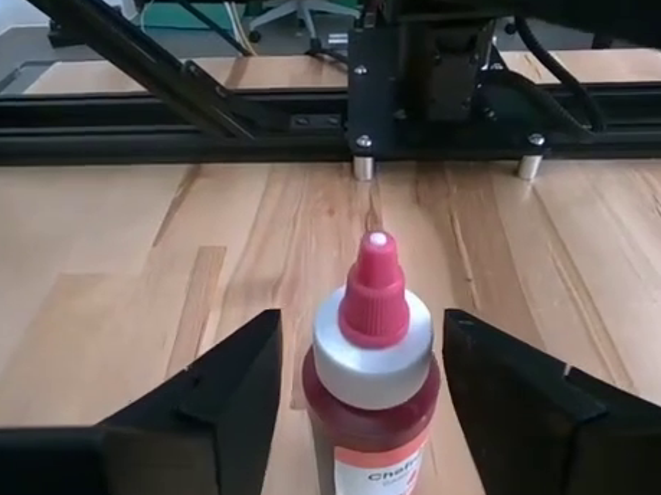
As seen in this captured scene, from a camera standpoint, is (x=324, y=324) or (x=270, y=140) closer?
(x=324, y=324)

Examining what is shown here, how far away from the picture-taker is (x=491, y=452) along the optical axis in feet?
0.268

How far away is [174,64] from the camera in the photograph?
28.4cm

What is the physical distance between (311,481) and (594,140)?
0.914 feet

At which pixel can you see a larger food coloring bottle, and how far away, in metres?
[369, 397], 0.103 metres

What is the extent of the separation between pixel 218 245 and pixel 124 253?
54 mm

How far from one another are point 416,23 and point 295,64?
0.711 feet

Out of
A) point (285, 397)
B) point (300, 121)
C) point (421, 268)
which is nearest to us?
point (285, 397)

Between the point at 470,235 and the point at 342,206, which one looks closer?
the point at 470,235

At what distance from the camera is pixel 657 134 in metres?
0.316

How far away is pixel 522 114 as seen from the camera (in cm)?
30.8

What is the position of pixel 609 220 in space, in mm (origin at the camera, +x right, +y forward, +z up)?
(164, 276, 16)

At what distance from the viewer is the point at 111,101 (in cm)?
36.8

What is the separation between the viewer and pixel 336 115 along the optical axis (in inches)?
12.76

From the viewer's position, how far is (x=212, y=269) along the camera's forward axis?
0.256m

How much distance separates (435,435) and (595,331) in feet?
0.312

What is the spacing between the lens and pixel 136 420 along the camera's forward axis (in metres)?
0.058

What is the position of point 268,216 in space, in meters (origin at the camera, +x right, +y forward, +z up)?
(-0.038, 0.289, 0.019)
